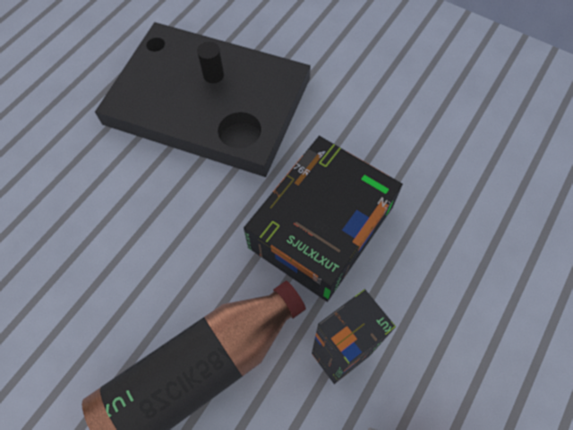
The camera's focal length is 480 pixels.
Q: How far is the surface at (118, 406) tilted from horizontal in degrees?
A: about 4°
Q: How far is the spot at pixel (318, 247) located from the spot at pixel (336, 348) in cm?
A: about 11.4 cm
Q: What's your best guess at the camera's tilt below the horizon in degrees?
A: about 65°
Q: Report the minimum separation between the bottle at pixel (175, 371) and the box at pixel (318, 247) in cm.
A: about 1.3 cm
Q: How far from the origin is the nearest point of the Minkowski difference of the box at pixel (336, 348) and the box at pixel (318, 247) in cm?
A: about 2.7 cm
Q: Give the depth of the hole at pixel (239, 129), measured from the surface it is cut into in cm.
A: about 1.9 cm
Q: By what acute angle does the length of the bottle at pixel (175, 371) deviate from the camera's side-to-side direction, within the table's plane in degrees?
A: about 36°
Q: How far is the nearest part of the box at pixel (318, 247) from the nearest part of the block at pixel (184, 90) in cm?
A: about 3.2 cm
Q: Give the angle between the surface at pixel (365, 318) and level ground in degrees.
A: about 0°
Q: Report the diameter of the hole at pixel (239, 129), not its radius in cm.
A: about 4.5 cm
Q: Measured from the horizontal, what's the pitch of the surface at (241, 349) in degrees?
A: about 34°
